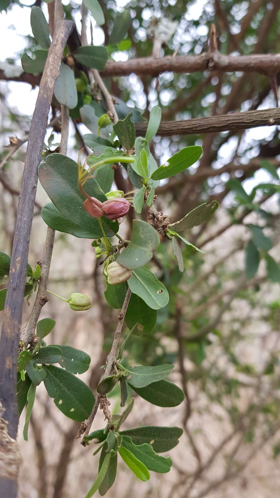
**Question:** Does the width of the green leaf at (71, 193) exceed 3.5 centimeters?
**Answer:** No

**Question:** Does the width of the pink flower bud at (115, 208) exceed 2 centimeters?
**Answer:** No

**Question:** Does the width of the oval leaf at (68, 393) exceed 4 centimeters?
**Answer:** No

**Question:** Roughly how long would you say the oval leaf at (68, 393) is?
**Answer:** 3.1 centimeters

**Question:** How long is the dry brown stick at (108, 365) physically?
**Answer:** 6.7 centimeters

